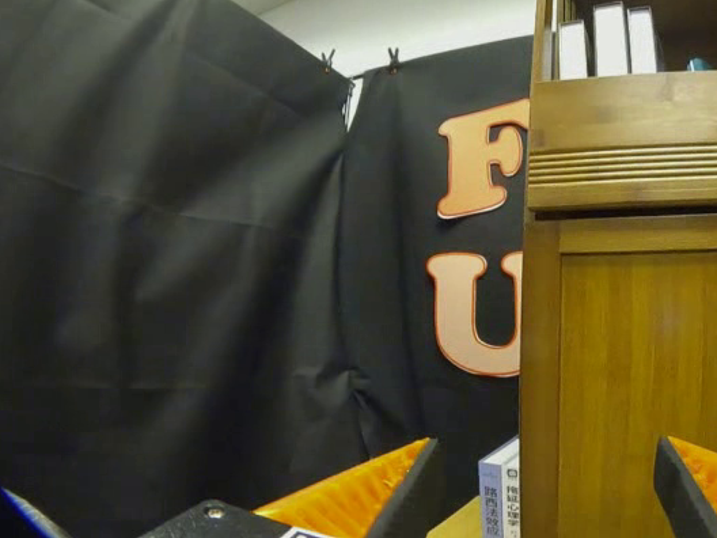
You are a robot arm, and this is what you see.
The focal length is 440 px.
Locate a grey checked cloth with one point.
no grey checked cloth in view

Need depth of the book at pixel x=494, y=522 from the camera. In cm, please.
53.2 cm

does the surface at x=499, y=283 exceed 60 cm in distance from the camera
yes

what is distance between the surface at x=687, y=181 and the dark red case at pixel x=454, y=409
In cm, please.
not found

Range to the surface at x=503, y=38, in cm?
101.8 cm

